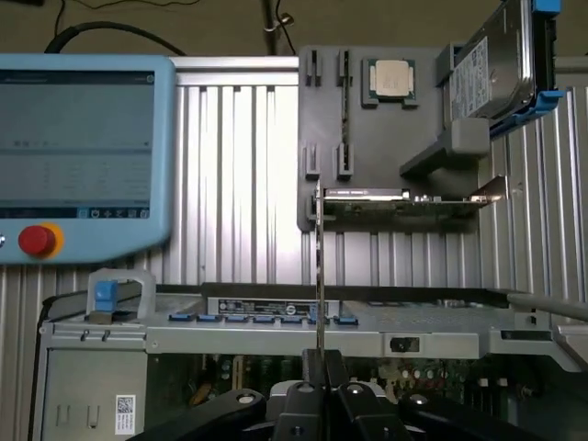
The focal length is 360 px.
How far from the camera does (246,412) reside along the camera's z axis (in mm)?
89

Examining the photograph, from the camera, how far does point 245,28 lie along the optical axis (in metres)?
1.31

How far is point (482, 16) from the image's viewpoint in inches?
52.61

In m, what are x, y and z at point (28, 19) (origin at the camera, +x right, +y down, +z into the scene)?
(-0.962, -0.746, 1.303)

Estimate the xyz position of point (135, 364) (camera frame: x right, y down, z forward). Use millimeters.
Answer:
(-106, 94, 241)

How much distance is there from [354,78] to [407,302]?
261 mm

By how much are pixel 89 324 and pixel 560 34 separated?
1746 millimetres

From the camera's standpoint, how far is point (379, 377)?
0.38 m

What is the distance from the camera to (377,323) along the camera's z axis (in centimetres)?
26.9

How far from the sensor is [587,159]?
1.398 feet

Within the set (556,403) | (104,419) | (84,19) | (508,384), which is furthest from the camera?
(84,19)

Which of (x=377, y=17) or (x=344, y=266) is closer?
(x=344, y=266)

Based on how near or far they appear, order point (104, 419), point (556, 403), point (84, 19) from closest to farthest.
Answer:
point (104, 419) < point (556, 403) < point (84, 19)

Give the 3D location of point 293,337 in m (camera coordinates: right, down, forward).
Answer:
(0.000, 0.075, 0.240)

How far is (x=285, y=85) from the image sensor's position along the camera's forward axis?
430 mm

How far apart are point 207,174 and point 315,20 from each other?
3.780ft

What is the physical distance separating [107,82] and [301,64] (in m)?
0.22

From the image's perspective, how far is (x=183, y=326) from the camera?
0.797ft

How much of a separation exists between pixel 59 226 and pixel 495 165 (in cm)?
49.1

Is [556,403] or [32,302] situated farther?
[32,302]

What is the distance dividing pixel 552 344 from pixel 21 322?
511 millimetres

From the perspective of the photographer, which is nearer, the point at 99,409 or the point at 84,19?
the point at 99,409

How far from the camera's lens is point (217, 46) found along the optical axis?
1304 mm
